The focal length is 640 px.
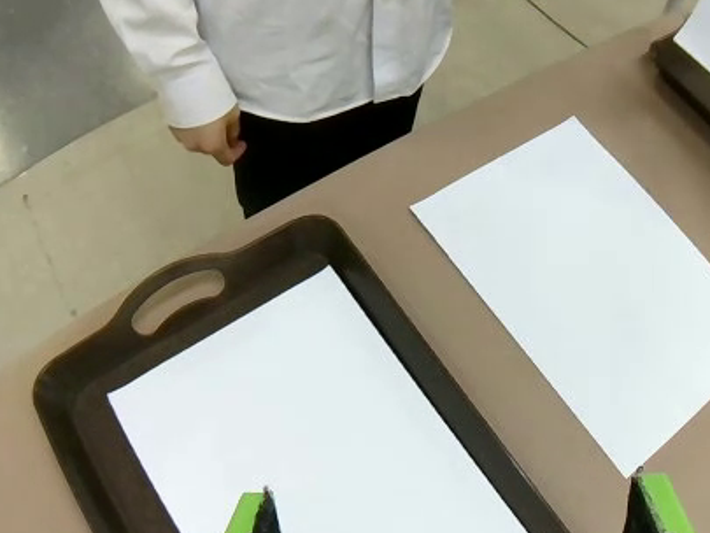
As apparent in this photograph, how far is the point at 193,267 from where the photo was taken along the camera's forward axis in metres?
0.499

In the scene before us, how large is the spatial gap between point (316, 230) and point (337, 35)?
0.255m

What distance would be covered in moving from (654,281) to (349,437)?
1.007 feet

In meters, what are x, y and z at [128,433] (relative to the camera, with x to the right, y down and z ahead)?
(-0.179, 0.128, 0.463)

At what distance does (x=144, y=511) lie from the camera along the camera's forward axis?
1.438ft

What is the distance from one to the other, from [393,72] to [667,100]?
31.7cm

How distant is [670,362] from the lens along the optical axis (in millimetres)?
494

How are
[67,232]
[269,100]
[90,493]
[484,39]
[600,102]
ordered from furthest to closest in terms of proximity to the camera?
1. [484,39]
2. [67,232]
3. [269,100]
4. [600,102]
5. [90,493]

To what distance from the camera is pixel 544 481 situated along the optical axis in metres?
0.451

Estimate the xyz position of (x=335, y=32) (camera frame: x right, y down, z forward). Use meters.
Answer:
(-0.024, -0.250, 0.647)

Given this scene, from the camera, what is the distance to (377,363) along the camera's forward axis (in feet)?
1.610

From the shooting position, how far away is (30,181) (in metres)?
1.616

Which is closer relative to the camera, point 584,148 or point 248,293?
point 248,293

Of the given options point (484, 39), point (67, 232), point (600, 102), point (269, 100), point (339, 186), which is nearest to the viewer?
point (339, 186)

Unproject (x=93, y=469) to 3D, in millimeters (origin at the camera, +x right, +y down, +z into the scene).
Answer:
(-208, 155, 452)

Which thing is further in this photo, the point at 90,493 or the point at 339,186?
the point at 339,186

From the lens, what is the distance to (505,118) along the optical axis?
1.996 feet

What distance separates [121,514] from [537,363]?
35.1 cm

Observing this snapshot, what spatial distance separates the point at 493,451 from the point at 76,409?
1.090 ft

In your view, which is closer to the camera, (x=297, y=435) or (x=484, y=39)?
(x=297, y=435)

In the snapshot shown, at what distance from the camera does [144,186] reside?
1.594 metres

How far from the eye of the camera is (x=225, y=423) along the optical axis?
46.8cm

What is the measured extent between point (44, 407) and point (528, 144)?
1.624ft
